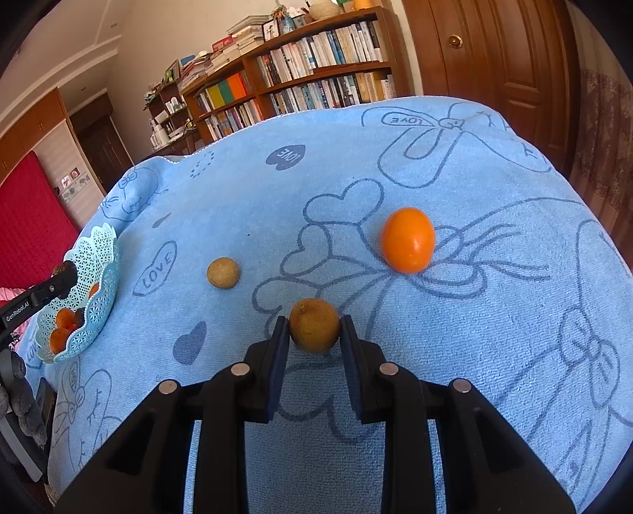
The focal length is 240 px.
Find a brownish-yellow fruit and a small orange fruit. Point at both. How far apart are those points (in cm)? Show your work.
Brownish-yellow fruit: at (315, 325), depth ≈ 10.9 cm
Small orange fruit: at (407, 236), depth ≈ 13.4 cm
Offset in the image plane ≈ 6.9 cm
Depth offset = 13.4 - 10.9 = 2.5 cm
Straight-line distance = sqrt(offset in the image plane^2 + depth offset^2) = sqrt(6.9^2 + 2.5^2) = 7.3 cm
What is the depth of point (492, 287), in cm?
12.3
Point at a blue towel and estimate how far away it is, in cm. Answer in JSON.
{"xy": [522, 302], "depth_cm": 10.8}
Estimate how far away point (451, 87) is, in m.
0.784
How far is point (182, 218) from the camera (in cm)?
29.1
